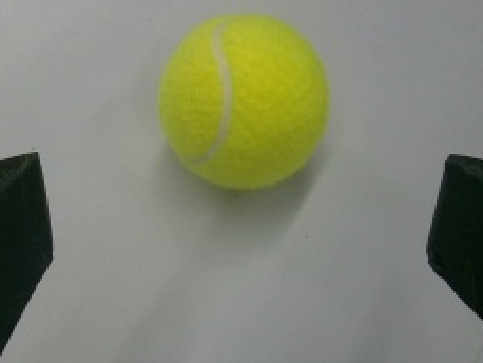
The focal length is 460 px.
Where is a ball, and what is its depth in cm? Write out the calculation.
Position in the image: (243, 102)
Opposite edges: (243, 15), (243, 188)
Apparent size = 188 − 15 = 173 px
Actual size ≈ 6.2 cm
Depth = focal length × actual size ÷ apparent size = 460 × 6.2 ÷ 173 = 16.5 cm
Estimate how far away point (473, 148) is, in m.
0.224
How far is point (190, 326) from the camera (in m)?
0.179
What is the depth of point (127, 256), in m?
0.188
